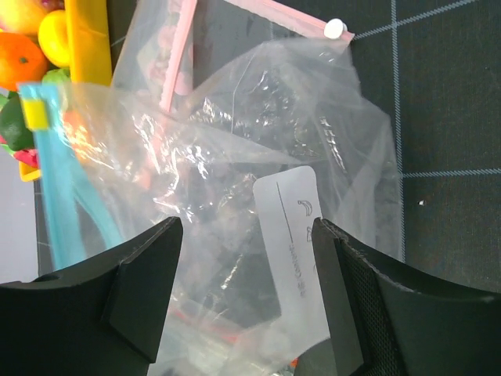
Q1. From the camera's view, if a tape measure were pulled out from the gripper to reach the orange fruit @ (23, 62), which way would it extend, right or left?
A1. left

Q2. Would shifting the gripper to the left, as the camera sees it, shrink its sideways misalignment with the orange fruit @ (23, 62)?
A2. yes

